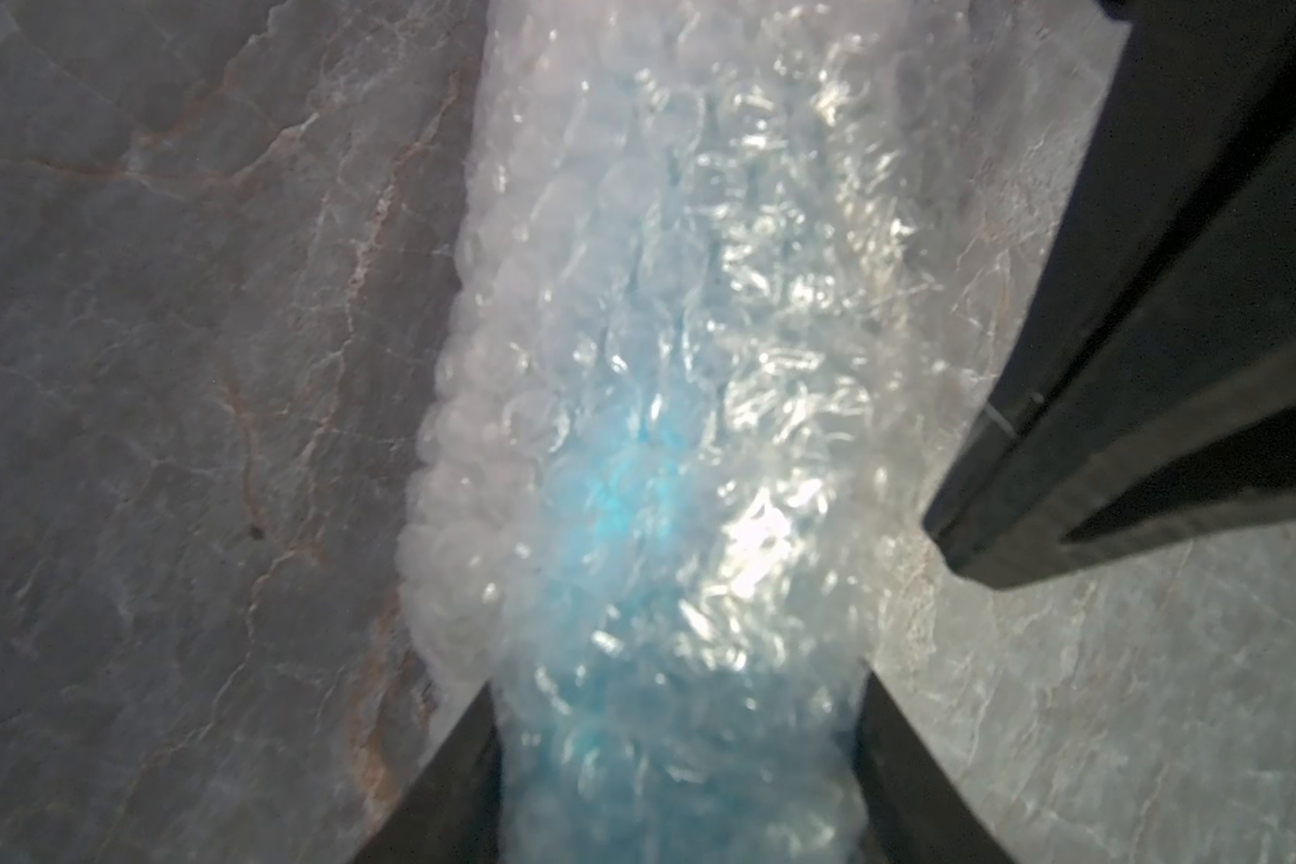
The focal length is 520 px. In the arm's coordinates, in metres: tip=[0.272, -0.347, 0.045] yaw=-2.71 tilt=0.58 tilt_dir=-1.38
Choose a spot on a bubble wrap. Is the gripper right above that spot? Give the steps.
Bubble wrap: pixel (755, 187)
Where the gripper would land: (642, 628)
Offset right in the picture ≈ 0.005 m
Offset up in the picture ≈ 0.070 m
Picture right, in the arm's axes = (cos(yaw), sin(yaw)) = (cos(-2.71), sin(-2.71)) = (-0.908, -0.418)
Picture up, in the arm's axes = (-sin(yaw), cos(yaw)) = (0.418, -0.908)
Move = offset right × picture right + offset up × picture up = 0.005 × (-0.908, -0.418) + 0.070 × (0.418, -0.908) = (0.025, -0.066) m
New position = tip + move = (0.272, -0.347) + (0.025, -0.066) = (0.297, -0.413) m
Distance to move = √(0.025² + (-0.066)²) = 0.071 m
Lined up (within 0.02 m)? 0.071 ≥ 0.02, so no
